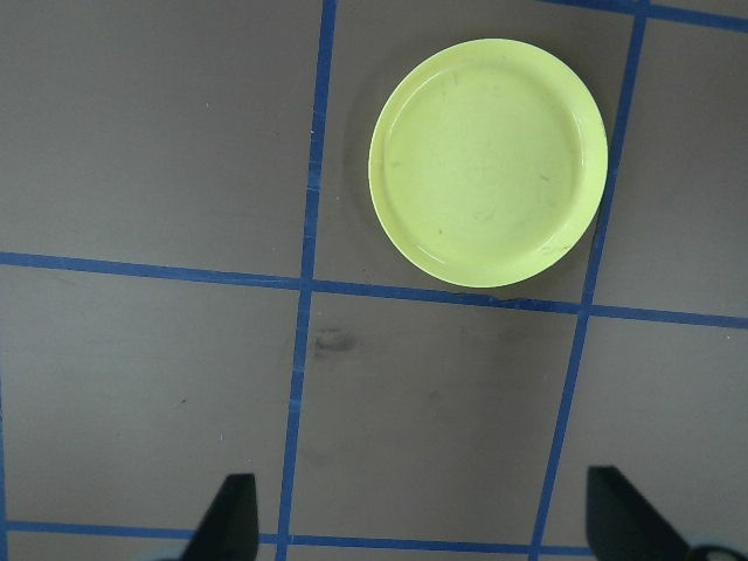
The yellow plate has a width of 0.185 m.
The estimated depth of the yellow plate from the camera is 0.424 m.
